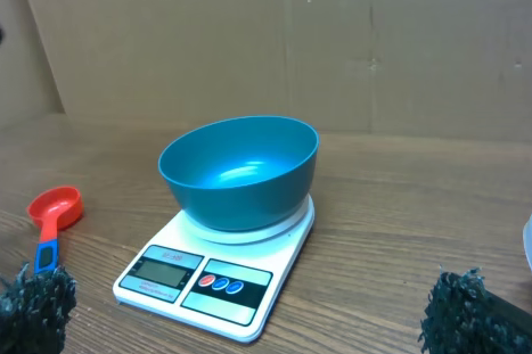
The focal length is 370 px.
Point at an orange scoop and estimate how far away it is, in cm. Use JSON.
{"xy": [56, 207], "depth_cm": 50.0}
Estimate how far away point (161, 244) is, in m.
0.39
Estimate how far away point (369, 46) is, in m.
0.58
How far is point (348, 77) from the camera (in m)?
0.61
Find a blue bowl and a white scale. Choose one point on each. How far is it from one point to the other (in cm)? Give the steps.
Blue bowl: pixel (238, 164), depth ≈ 46.7 cm
White scale: pixel (205, 276), depth ≈ 34.1 cm
Gap in the image plane ≈ 10.3 cm
Depth gap = 46.7 − 34.1 = 12.6 cm
Distance = √(gap in the image plane² + depth gap²) = √(10.3² + 12.6²) = 16.3 cm
